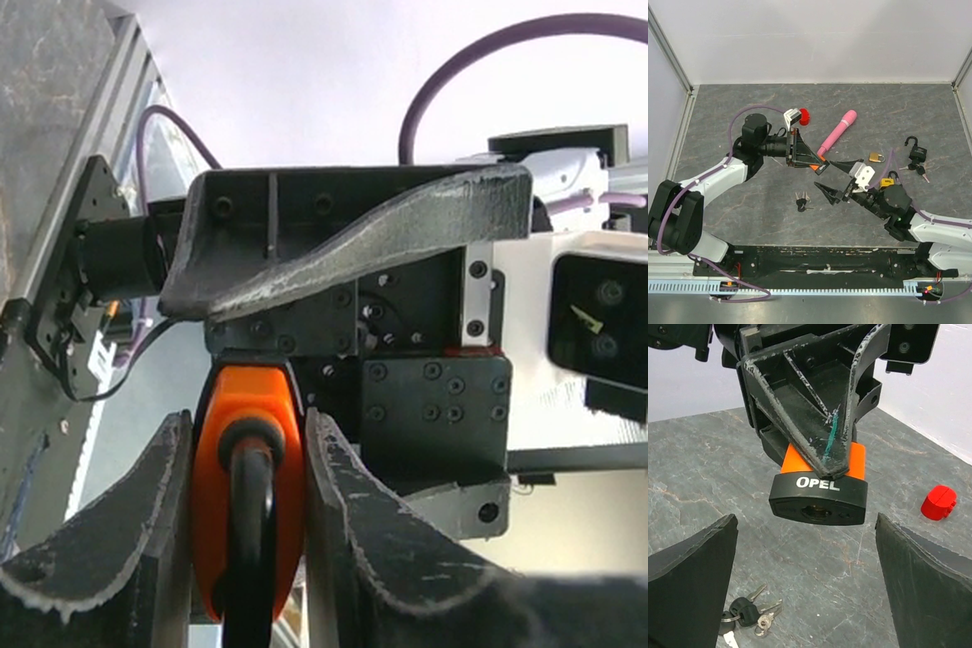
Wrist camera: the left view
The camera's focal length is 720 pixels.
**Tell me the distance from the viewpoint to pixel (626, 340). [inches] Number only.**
9.6

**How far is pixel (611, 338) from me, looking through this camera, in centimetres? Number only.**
24.6

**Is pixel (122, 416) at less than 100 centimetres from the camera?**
Yes

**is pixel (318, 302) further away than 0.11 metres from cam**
Yes

